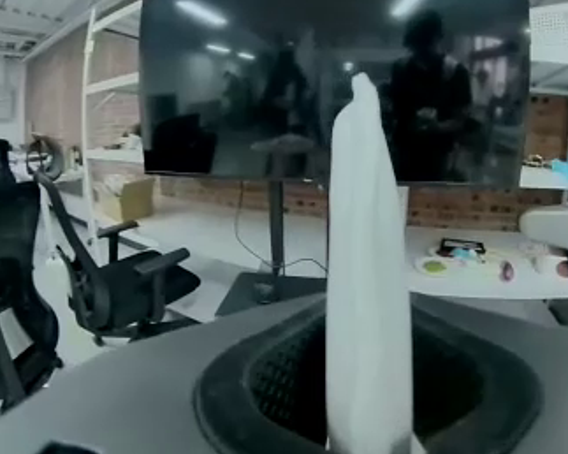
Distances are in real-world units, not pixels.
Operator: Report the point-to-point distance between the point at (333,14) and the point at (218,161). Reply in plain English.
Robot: Just about 0.535 m.
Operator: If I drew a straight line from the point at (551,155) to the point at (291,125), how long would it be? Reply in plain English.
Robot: It comes to 1.444 m.
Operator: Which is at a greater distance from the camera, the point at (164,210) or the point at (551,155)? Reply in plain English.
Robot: The point at (164,210) is deeper.
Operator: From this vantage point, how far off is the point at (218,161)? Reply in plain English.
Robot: Estimated at 0.817 m.
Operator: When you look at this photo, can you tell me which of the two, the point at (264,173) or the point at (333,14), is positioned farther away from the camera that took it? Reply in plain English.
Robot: The point at (264,173), it's more distant.
